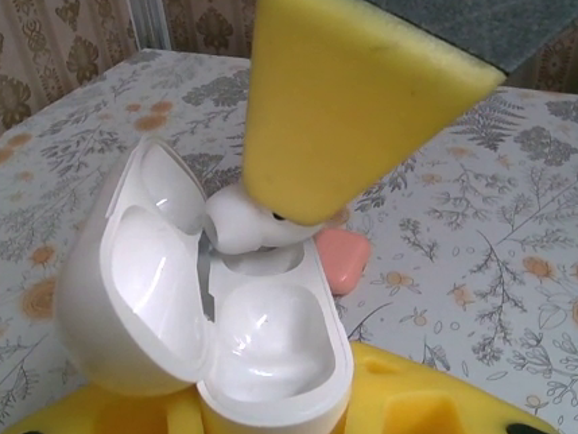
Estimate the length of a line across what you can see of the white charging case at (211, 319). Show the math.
True span ≈ 4.2 cm
Edge pixels: (91, 213), (340, 433)
Apparent span = √((340 - 91)² + (433 - 213)²) = 332 px
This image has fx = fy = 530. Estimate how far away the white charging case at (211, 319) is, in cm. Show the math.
Distance from the camera = focal length × true span / apparent span = 530 × 4.2 / 332 = 6.7 cm
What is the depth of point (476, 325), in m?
0.352
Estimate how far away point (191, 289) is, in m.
0.073
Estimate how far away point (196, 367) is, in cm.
6.5
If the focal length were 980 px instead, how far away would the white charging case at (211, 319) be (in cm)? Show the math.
Distance from the camera = focal length × true span / apparent span = 980 × 4.2 / 332 = 12.4 cm
